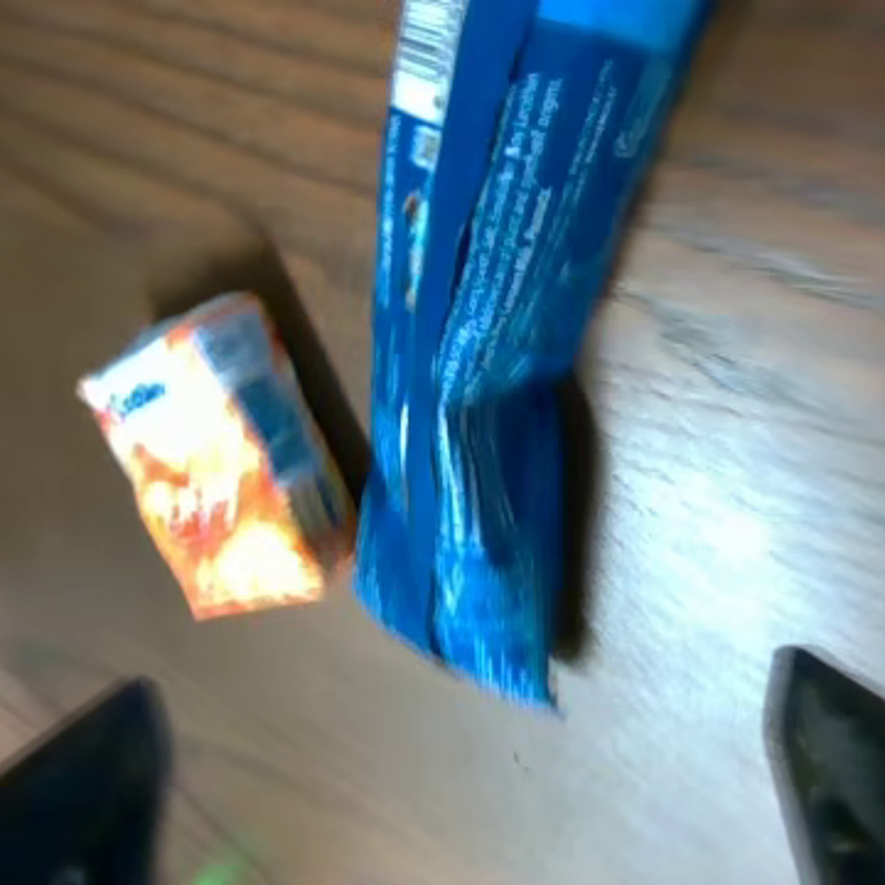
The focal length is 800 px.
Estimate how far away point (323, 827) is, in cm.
28.4
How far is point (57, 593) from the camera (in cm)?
32.1
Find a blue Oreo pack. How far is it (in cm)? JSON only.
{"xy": [534, 84], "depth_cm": 10.9}
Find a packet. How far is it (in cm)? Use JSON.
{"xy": [195, 397], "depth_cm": 18.7}
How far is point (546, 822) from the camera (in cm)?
22.3
